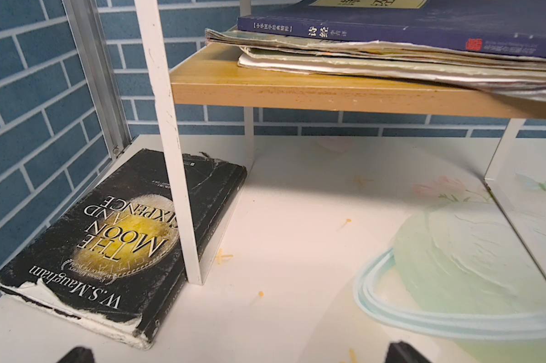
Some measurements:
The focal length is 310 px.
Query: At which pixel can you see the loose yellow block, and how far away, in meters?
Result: I don't see the loose yellow block anywhere in the frame.
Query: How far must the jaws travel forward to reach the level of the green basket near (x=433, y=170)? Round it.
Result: I can't find the green basket in this picture.
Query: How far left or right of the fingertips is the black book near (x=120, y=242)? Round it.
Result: Left 0.11 m
